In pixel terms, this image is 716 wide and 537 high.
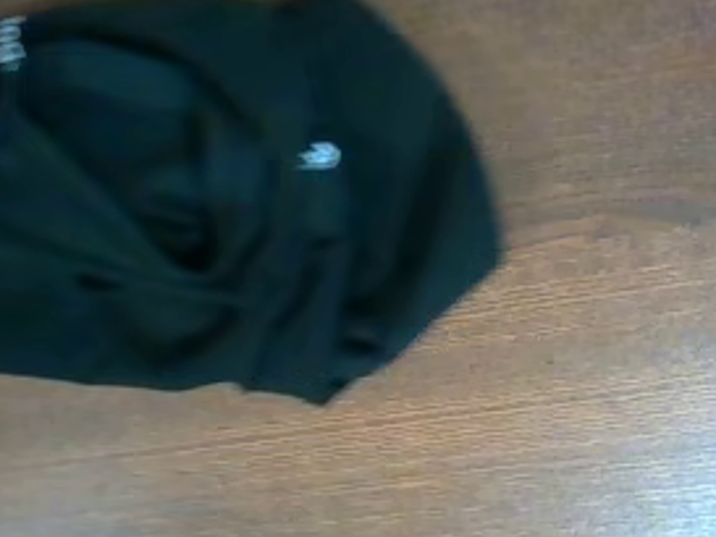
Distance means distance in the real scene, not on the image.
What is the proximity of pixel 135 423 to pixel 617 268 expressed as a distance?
245 mm

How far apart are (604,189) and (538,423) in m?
0.113

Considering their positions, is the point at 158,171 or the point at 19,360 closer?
the point at 158,171

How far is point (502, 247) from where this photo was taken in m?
0.398

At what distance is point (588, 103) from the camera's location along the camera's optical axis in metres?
0.394

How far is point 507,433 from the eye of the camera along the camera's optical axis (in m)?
0.399

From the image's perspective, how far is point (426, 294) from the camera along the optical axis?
1.271 ft

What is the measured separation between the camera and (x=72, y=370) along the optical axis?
0.415m

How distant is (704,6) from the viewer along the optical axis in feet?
1.272

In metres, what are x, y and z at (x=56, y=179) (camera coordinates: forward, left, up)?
(0.389, 0.135, 0.039)

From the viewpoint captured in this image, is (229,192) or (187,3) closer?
(229,192)

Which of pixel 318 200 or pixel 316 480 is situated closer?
pixel 318 200

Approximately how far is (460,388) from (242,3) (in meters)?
0.207

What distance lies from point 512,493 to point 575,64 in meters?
0.203

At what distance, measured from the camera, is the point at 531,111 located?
39.7 centimetres

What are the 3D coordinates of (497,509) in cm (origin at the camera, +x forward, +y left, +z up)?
(40.0, -6.7, -11.6)

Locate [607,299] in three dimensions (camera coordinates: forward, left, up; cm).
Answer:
(39.3, -11.6, -1.5)

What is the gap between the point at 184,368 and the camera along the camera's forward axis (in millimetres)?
403

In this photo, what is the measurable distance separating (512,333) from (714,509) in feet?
0.413

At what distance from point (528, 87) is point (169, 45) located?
6.50 inches

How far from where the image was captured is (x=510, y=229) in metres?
0.398
